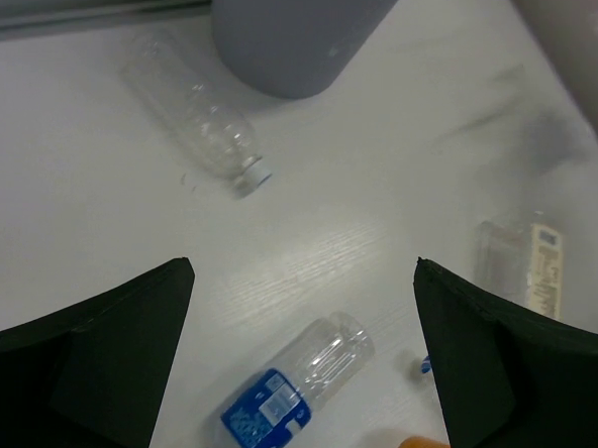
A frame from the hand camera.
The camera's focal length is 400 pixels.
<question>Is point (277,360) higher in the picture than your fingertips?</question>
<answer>No.</answer>
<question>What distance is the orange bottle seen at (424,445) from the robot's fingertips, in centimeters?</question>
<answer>It measures 37.7 cm.</answer>
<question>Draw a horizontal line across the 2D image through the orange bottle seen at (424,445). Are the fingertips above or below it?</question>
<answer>In the 2D image, the fingertips are above the orange bottle seen at (424,445).</answer>
